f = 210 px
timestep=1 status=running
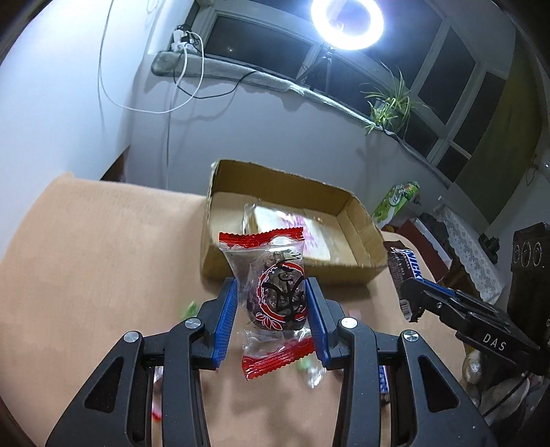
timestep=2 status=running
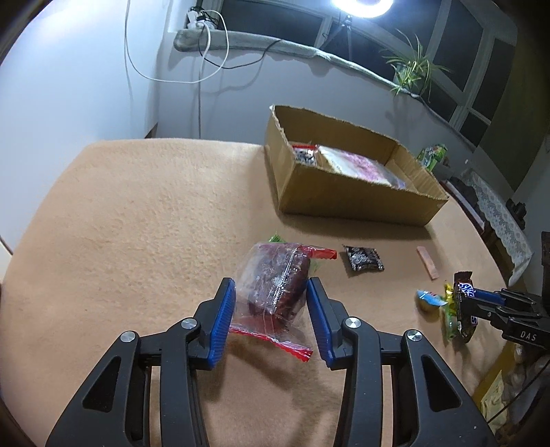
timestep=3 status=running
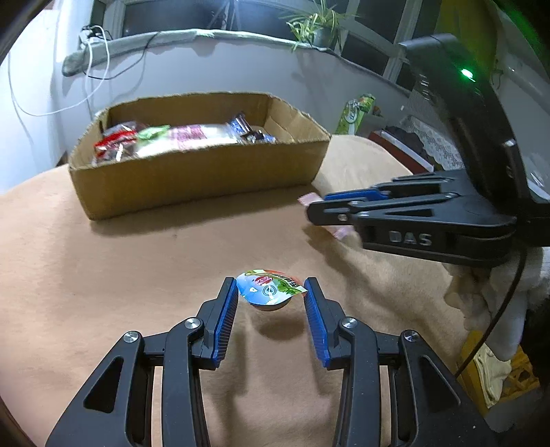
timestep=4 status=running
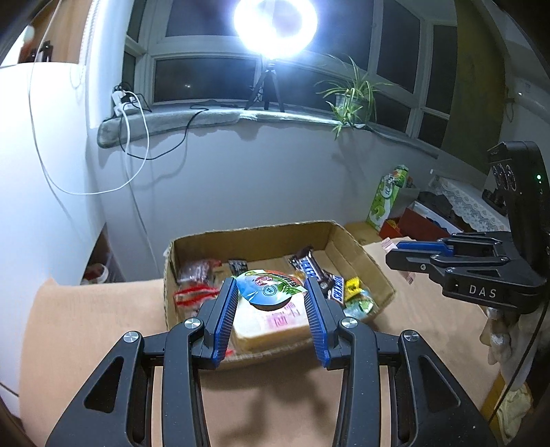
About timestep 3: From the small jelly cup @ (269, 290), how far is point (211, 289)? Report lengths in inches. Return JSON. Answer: {"value_in": 2.2}
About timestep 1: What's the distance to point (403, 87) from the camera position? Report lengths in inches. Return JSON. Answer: {"value_in": 22.7}
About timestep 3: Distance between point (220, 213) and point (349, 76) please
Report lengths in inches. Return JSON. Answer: {"value_in": 33.9}
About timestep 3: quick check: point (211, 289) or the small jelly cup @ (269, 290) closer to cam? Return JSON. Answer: {"value": "small jelly cup @ (269, 290)"}
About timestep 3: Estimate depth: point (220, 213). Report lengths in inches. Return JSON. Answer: {"value_in": 7.5}
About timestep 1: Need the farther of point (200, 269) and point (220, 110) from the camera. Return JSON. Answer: {"value": "point (220, 110)"}
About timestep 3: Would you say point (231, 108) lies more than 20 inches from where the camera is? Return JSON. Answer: {"value": false}
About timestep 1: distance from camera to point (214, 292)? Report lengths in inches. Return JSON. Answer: {"value_in": 8.4}
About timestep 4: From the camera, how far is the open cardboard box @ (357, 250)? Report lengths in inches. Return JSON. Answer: {"value_in": 11.6}
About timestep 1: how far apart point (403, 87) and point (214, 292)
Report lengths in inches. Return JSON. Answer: {"value_in": 36.8}
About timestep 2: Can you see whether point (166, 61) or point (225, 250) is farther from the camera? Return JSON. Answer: {"value": "point (166, 61)"}
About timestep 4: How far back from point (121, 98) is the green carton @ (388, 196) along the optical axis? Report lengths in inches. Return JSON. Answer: {"value_in": 13.2}
